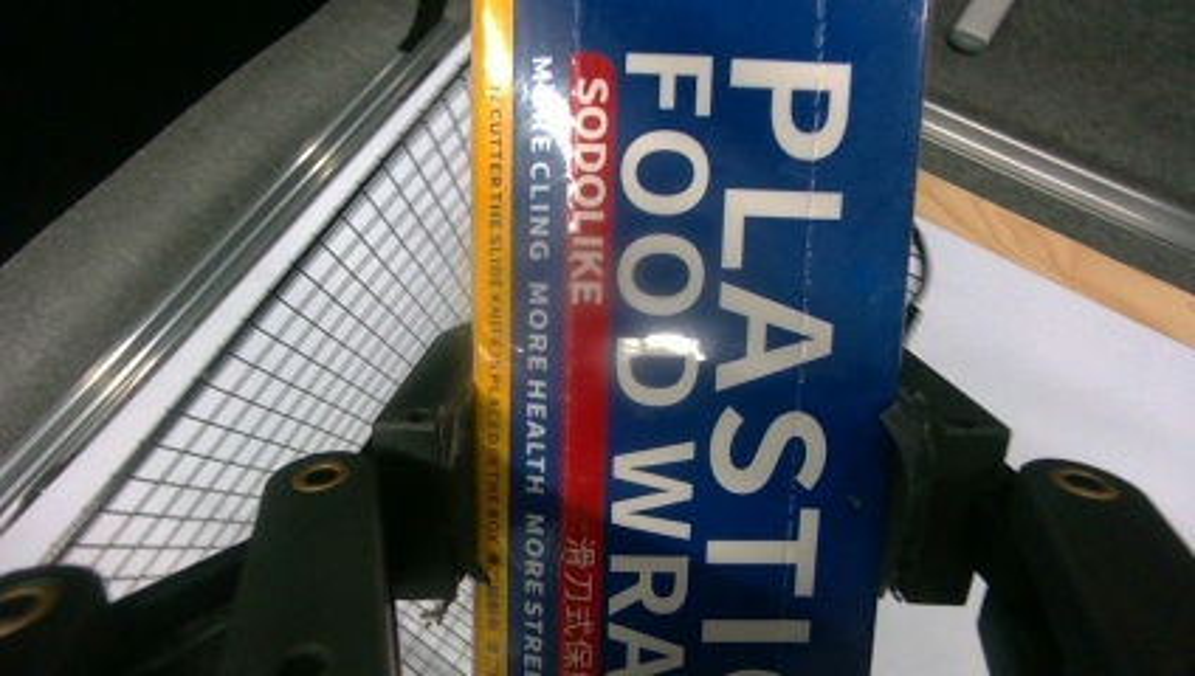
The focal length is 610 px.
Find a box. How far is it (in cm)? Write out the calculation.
Location: (694, 128)
Opposite edges: (474, 337), (900, 337)
Size in the image = 900 - 474 = 426 px
True size ≈ 5.0 cm
Depth = focal length * true size / size in the image = 610 * 5.0 / 426 = 7.2 cm
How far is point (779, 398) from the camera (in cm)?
7.1
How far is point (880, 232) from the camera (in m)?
0.070
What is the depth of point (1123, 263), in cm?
38.8
